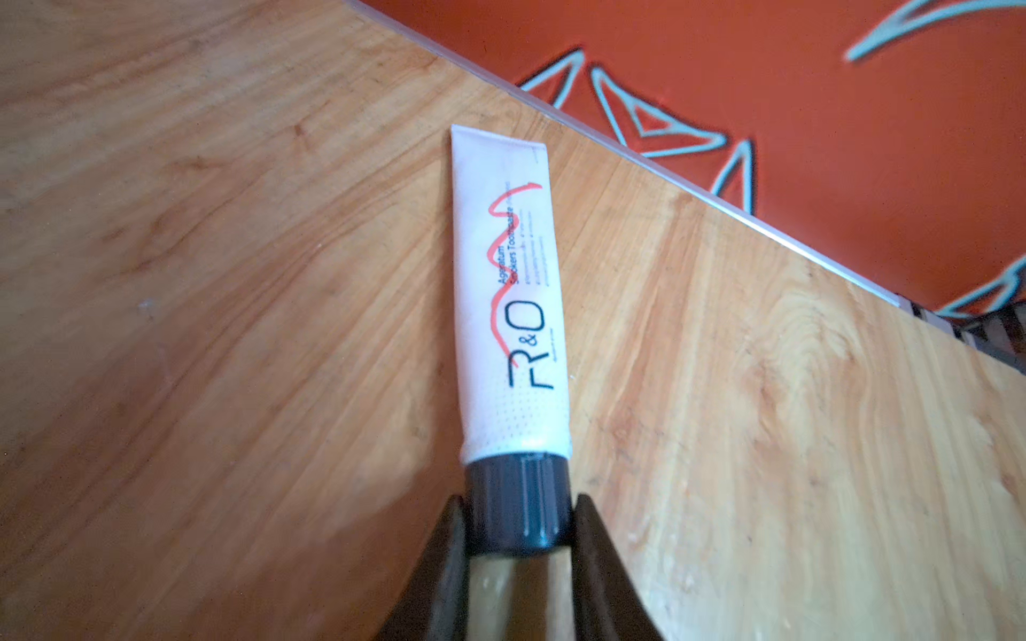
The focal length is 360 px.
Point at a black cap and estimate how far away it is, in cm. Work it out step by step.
Location: (518, 486)
Edge pixels: (469, 507), (571, 502)
Apparent size = sqrt((571 - 469)^2 + (507 - 502)^2) = 102 px
Real size: about 2.5 cm
Distance from the camera = focal length * real size / apparent size = 360 * 2.5 / 102 = 8.8 cm
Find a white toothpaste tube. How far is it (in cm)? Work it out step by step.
Location: (511, 337)
Edge pixels: (456, 341), (564, 336)
Apparent size = sqrt((564 - 456)^2 + (341 - 336)^2) = 108 px
Real size: about 3.4 cm
Distance from the camera = focal length * real size / apparent size = 360 * 3.4 / 108 = 11.3 cm
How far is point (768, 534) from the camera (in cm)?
12.1
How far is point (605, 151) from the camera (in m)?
0.208
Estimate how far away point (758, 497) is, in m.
0.127
